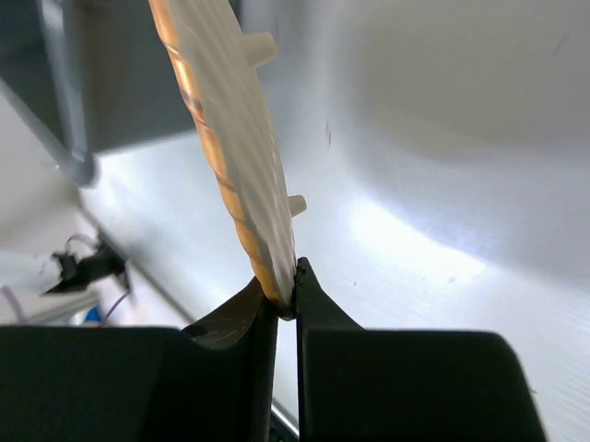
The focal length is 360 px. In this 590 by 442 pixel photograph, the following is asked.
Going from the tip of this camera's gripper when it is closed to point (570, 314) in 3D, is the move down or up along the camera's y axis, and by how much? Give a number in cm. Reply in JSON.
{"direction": "down", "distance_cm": 3.2}

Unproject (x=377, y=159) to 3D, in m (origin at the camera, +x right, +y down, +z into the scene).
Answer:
(0.052, -0.041, 0.252)

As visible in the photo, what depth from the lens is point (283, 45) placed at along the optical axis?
286 millimetres

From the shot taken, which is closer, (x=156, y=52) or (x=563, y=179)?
(x=563, y=179)

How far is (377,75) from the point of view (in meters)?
0.234

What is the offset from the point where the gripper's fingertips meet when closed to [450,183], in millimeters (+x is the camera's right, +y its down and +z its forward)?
(95, -40, 70)

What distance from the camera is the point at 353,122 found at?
258mm

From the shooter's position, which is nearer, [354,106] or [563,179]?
[563,179]

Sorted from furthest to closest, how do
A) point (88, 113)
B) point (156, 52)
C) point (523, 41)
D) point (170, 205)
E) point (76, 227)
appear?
1. point (76, 227)
2. point (170, 205)
3. point (156, 52)
4. point (88, 113)
5. point (523, 41)

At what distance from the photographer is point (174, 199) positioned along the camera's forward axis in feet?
1.653

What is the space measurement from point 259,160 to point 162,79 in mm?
211

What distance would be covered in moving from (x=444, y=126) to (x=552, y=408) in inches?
6.95

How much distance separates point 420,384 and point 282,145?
0.298 metres

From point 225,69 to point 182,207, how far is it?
430mm

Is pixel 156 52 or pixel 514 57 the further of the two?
pixel 156 52

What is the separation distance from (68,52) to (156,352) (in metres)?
0.242

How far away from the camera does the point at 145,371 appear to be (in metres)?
0.031

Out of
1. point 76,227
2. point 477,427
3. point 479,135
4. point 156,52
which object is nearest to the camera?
point 477,427

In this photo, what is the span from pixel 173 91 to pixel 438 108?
19.4cm

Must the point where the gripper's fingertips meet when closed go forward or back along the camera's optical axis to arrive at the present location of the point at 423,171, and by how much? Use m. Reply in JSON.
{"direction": "forward", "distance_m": 0.080}

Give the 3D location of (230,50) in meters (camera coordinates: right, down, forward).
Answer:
(-0.019, -0.043, 0.091)

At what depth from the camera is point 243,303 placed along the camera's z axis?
0.317ft

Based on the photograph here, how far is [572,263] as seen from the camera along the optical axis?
0.601ft

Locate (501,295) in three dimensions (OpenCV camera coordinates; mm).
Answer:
(118, 46, 214)

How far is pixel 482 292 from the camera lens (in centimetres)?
22.1

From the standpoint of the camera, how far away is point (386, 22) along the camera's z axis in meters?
0.222

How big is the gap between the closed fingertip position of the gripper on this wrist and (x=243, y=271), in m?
0.282
